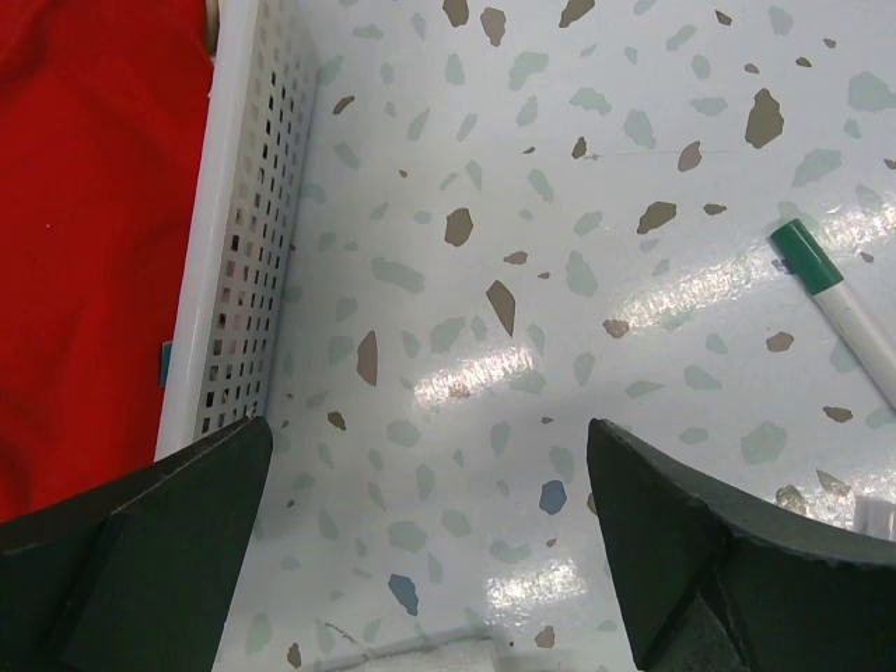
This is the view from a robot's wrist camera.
**What is the Euclidean distance between the white basket at (266, 69) and the green cap at (794, 241)? Roughly is fine.**
9 inches.

